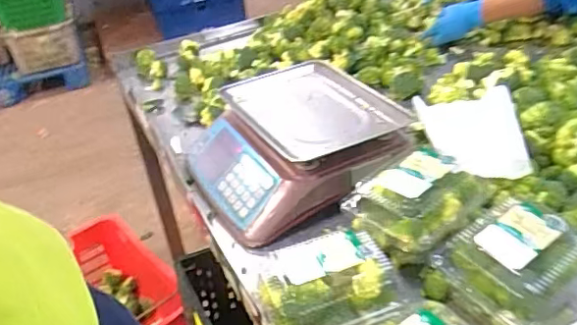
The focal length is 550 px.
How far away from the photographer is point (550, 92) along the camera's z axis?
1.01 metres

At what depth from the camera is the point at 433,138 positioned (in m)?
1.06

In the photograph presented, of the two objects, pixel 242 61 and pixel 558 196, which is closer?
pixel 558 196

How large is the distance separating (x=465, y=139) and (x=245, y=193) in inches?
17.32

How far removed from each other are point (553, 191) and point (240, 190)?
0.50m

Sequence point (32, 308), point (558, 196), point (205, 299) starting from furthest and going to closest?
point (205, 299), point (558, 196), point (32, 308)

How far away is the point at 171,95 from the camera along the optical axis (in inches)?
55.90

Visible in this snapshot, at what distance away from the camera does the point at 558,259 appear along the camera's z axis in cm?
63.9

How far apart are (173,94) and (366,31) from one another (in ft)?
1.73

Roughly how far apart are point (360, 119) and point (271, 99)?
0.19 m

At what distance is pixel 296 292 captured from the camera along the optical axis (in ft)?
2.15

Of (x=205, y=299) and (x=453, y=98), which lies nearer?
(x=453, y=98)

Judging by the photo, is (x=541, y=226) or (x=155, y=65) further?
(x=155, y=65)

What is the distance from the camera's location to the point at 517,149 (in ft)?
3.26

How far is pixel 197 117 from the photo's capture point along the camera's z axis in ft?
4.15

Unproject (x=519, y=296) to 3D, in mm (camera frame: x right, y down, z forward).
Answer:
(265, 153, 630)

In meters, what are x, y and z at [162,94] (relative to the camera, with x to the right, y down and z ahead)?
(-0.336, -0.181, 1.461)

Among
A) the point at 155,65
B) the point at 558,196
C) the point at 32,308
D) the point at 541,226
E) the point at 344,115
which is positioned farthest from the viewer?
the point at 155,65

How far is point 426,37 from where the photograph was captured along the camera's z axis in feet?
4.92

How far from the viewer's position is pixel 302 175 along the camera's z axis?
2.890 feet

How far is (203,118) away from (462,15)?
2.447 feet

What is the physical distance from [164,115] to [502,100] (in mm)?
788

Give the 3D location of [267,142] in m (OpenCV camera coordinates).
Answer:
(-0.037, -0.035, 0.965)
